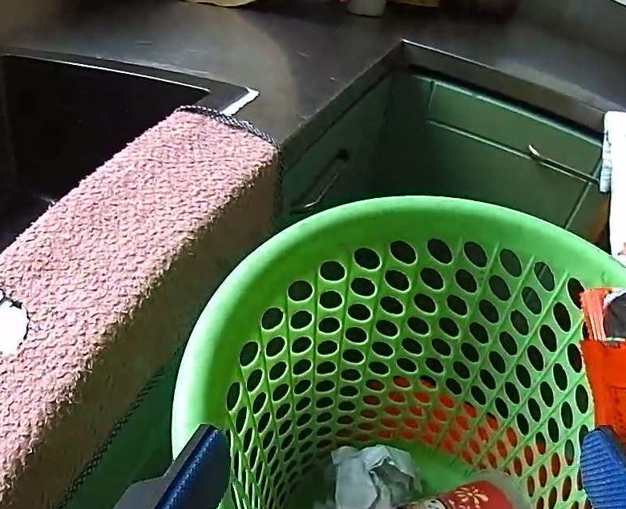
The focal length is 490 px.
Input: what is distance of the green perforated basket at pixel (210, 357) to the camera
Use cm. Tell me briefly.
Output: About 18.1cm from the camera.
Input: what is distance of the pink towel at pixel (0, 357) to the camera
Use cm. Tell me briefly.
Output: About 19.8cm from the camera.
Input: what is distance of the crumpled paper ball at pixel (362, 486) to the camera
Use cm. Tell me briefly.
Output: About 32.8cm from the camera.
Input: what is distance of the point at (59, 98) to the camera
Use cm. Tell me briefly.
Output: About 48.4cm from the camera.
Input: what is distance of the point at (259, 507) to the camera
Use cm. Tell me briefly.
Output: About 24.6cm from the camera.
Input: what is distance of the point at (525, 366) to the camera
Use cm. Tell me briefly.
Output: About 31.2cm from the camera.
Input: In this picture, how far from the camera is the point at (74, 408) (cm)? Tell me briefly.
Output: Looks like 19.6cm.
